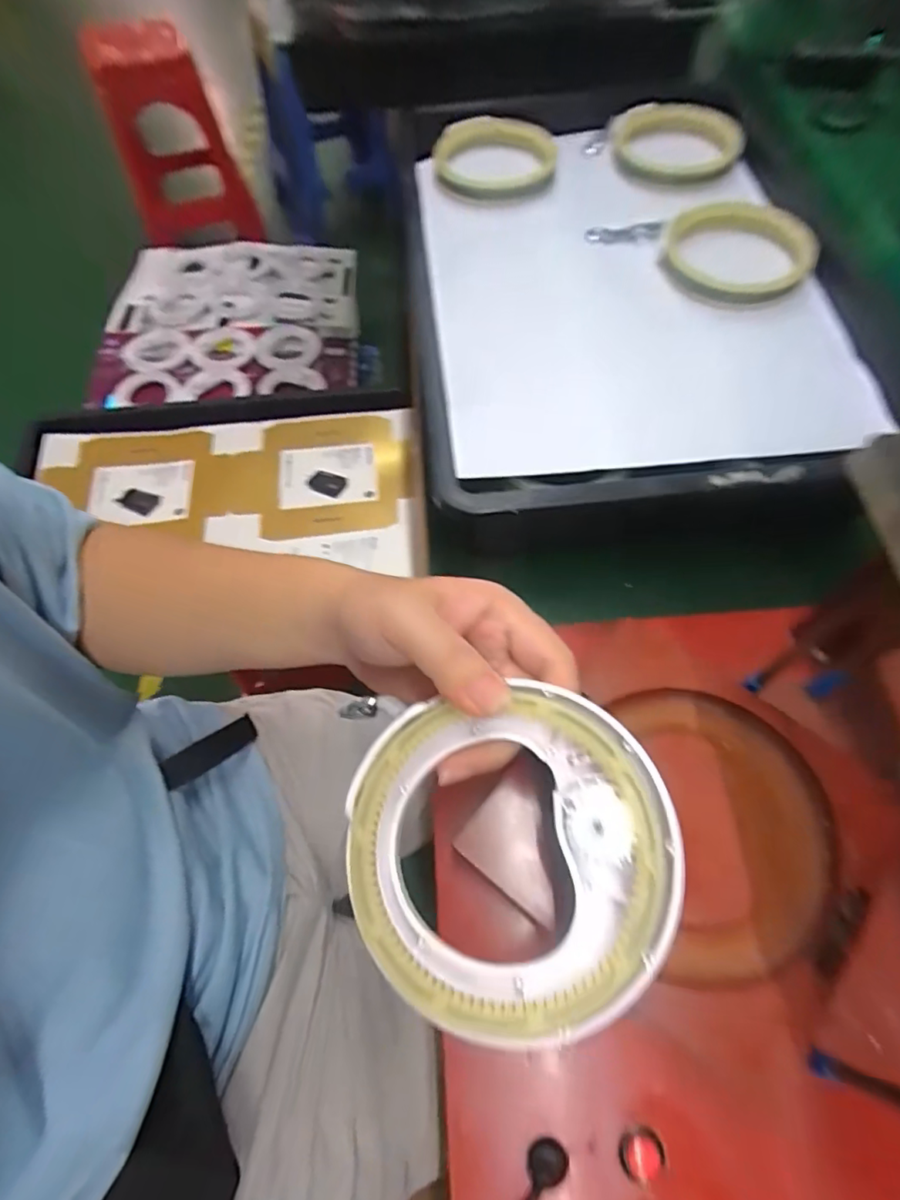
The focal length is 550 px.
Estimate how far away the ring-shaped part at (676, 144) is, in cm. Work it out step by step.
Edges: (608, 143), (745, 143)
Physical size ≈ 14.2 cm
Size in pixels = 745 - 608 = 137 px
Distance = focal length * physical size / size in pixels = 550 * 14.2 / 137 = 57.0 cm
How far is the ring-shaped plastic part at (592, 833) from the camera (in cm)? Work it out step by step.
Edges: (513, 679), (513, 1051)
Physical size ≈ 14.7 cm
Size in pixels = 1051 - 679 = 372 px
Distance = focal length * physical size / size in pixels = 550 * 14.7 / 372 = 21.7 cm
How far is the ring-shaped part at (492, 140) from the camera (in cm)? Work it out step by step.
Edges: (432, 158), (556, 158)
Physical size ≈ 12.8 cm
Size in pixels = 556 - 432 = 124 px
Distance = focal length * physical size / size in pixels = 550 * 12.8 / 124 = 56.8 cm
